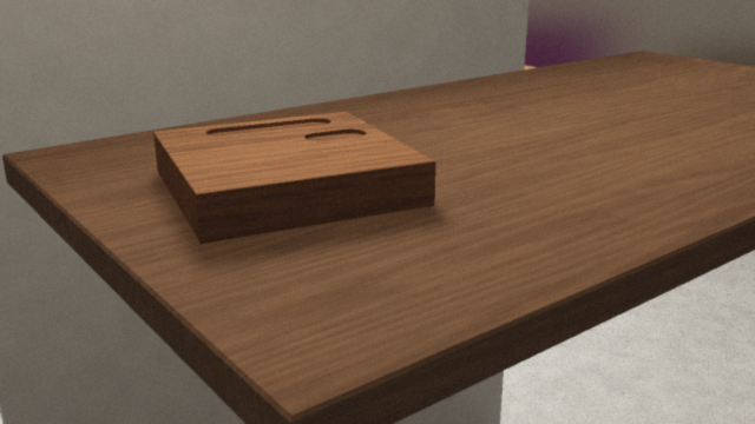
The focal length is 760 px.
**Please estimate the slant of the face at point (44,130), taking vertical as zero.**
Approximately 0°.

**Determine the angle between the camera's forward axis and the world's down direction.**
Approximately 69°.

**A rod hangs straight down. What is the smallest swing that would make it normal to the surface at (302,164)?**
Approximately 0°.

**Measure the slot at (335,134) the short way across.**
Approximately 1.1 inches.

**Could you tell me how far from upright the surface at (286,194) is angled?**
Approximately 0°.

